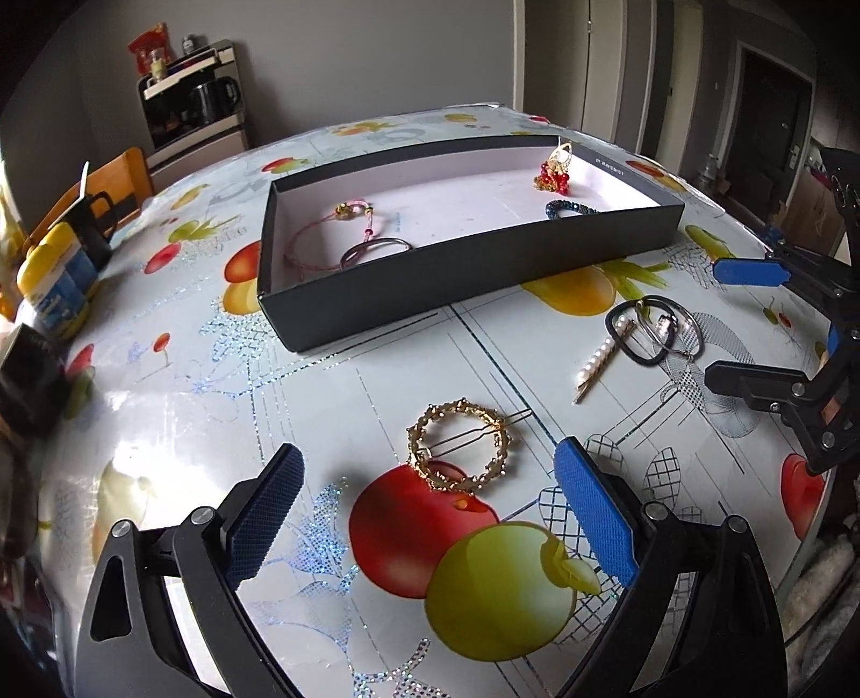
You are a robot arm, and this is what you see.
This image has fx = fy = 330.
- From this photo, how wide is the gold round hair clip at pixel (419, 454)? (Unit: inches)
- 1.5in
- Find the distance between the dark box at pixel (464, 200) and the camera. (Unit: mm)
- 249mm
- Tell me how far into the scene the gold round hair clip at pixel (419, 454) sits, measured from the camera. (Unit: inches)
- 4.9in
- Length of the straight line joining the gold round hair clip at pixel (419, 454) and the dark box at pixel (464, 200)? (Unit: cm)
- 20.9cm
